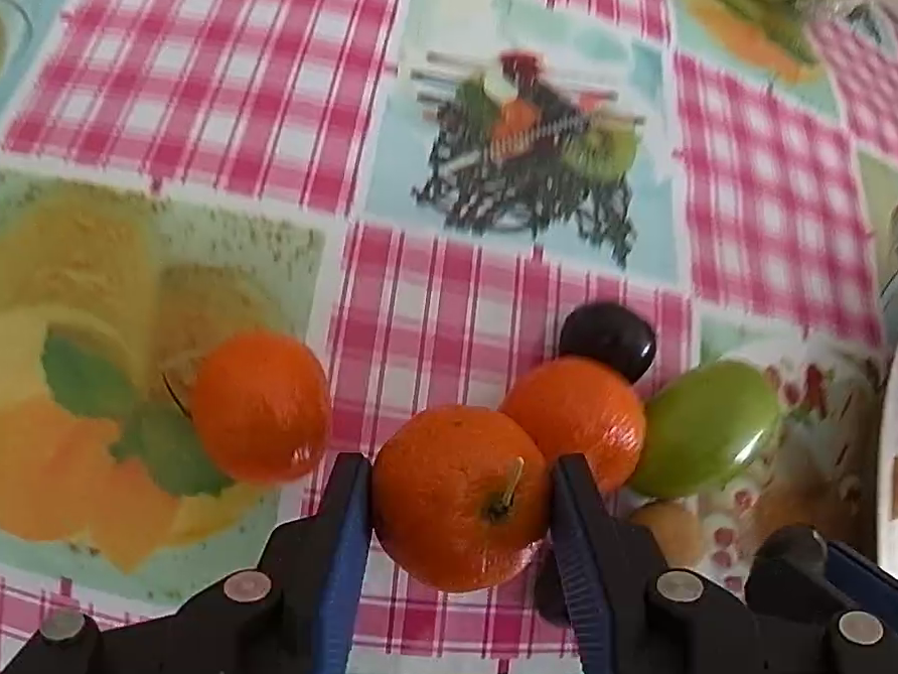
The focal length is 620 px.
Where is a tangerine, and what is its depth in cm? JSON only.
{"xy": [460, 483], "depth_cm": 11.0}
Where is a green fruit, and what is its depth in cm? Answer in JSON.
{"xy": [718, 414], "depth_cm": 16.7}
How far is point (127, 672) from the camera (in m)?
0.064
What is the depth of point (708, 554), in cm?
18.5
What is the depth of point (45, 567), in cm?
12.9
